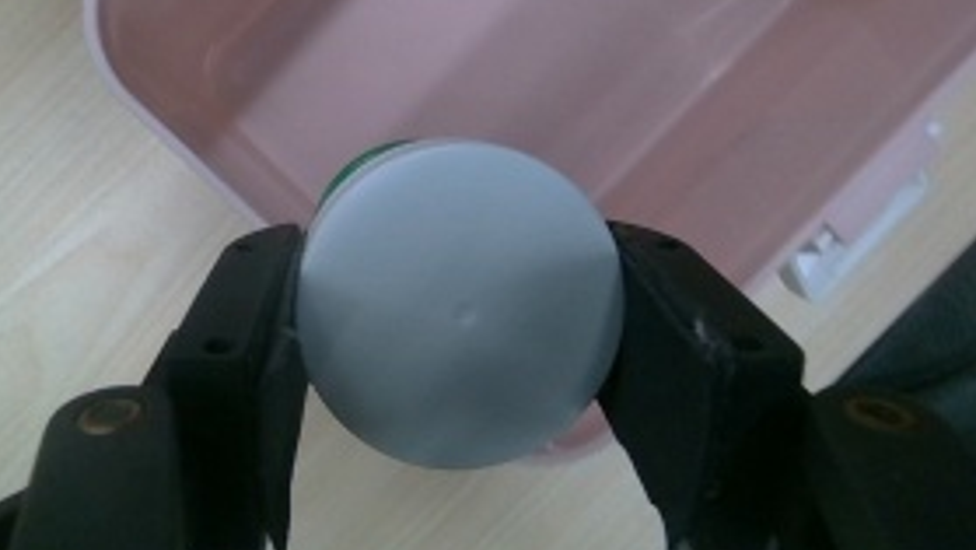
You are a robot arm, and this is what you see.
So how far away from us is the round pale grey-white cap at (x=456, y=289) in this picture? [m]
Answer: approximately 0.091 metres
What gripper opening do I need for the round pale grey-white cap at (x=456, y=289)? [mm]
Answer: approximately 40 millimetres
